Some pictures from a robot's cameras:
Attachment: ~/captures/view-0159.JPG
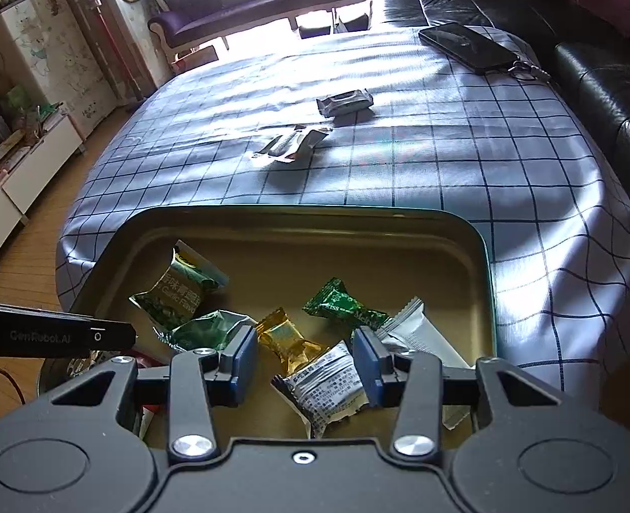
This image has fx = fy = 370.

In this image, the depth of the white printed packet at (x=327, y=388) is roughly 20 centimetres.
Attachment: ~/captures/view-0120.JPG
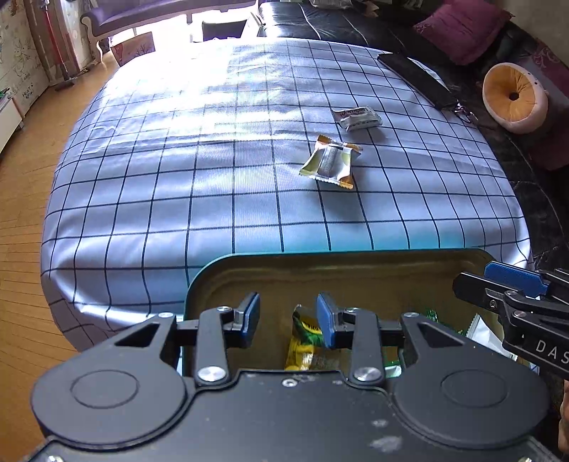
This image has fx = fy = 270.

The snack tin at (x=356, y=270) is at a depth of 22 centimetres.
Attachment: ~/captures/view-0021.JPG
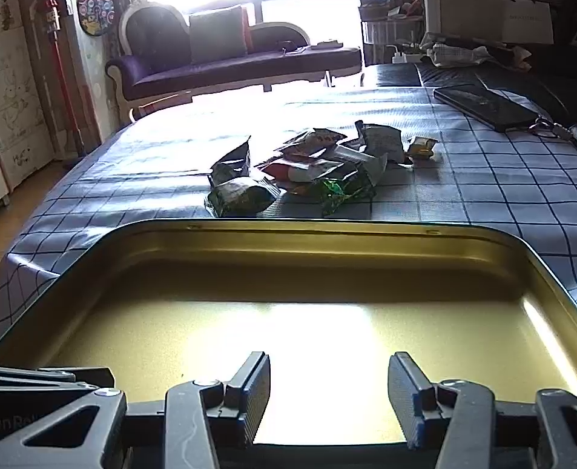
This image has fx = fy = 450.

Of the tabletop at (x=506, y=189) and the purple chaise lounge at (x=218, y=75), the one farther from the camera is the purple chaise lounge.
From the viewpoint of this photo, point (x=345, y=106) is 63 centimetres away.
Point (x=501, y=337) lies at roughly 24 centimetres from the camera.
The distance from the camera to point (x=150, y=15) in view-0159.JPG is 236 centimetres.
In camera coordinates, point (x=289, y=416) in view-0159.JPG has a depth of 22 centimetres.
